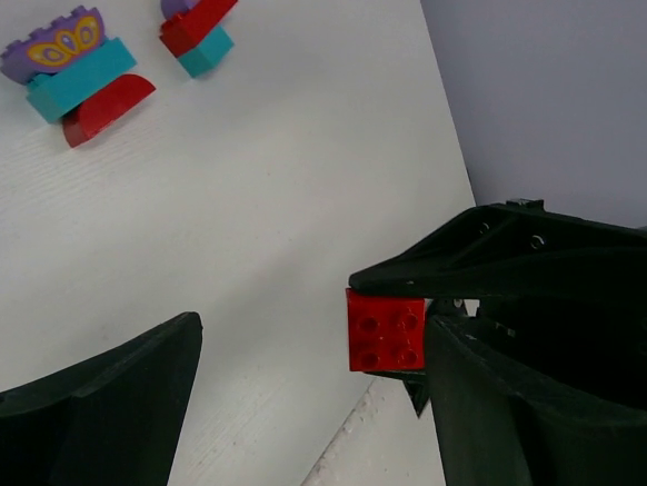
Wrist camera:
What's the sideways correction so the jaws line up with the purple brick @ (51, 49)? Use millimeters. Digits only. Use signs: + is right.
Answer: -155
fingertips to the purple brick @ (51, 49), forward component along the gripper's axis only? Use millimeters. Digits only.
Answer: 178
